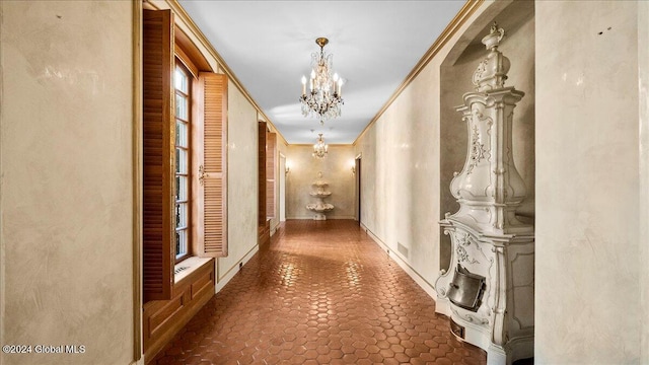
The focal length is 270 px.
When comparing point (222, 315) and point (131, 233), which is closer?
point (131, 233)

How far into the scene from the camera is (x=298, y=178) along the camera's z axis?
11641 millimetres

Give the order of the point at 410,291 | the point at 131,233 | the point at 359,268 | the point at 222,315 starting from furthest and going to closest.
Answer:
the point at 359,268
the point at 410,291
the point at 222,315
the point at 131,233

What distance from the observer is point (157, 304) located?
2.32 m

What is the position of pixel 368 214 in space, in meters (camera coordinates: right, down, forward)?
(1.28, 0.93, 7.97)

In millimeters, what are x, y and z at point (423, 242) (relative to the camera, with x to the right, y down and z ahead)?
(1352, 825, 3750)

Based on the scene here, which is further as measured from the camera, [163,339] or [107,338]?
[163,339]

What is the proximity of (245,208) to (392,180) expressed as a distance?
9.20 ft

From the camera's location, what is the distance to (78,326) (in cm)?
148

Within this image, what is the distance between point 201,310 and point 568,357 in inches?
125

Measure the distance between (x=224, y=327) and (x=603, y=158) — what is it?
3113mm

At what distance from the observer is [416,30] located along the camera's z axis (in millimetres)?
2977

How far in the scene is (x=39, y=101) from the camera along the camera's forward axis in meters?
1.25

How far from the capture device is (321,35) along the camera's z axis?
9.98 feet

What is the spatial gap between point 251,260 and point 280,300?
1.95 metres

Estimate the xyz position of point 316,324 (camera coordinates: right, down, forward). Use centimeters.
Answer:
(-8, 143, 275)

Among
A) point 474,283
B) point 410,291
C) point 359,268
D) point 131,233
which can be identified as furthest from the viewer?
point 359,268

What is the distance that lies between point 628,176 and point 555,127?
49cm

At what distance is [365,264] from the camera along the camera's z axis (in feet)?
16.1

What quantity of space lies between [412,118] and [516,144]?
166 centimetres

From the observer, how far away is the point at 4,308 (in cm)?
110

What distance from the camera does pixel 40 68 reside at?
4.12 ft

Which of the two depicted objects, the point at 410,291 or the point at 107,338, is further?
the point at 410,291
